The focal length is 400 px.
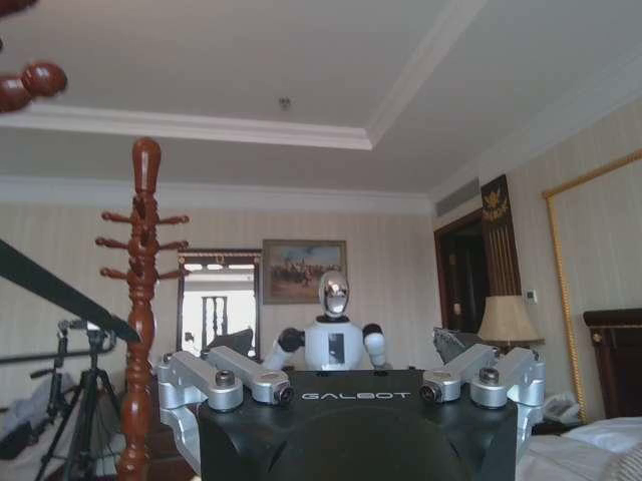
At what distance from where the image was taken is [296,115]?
2794mm

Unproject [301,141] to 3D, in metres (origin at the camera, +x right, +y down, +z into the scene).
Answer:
(-0.161, -0.781, 2.949)

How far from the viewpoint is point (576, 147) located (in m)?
2.42

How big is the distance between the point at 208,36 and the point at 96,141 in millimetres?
1327

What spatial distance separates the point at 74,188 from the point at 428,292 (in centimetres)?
346.6

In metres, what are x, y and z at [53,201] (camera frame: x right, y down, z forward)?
(-2.355, -0.389, 3.423)

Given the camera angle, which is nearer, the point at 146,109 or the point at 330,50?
the point at 330,50

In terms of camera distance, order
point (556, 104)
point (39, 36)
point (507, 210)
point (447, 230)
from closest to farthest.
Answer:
point (39, 36) < point (556, 104) < point (507, 210) < point (447, 230)

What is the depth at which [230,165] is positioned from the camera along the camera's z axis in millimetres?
3286

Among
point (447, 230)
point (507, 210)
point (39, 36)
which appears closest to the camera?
point (39, 36)

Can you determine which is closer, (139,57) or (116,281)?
(139,57)

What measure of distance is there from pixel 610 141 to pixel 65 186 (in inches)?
161.26

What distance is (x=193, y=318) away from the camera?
134.58 inches

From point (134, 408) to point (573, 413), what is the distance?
2.27 metres

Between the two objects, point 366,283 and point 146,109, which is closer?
point 146,109

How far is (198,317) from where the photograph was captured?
3432 millimetres

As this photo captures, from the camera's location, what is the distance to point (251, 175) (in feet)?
11.58

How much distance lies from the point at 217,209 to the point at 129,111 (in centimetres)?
125.0

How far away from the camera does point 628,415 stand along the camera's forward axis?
6.628 ft

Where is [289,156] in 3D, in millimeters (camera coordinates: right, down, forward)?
(-269, -715, 3157)

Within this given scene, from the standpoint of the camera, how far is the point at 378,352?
1.97 m

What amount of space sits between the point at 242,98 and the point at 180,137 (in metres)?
0.56

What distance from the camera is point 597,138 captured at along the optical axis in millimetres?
2278
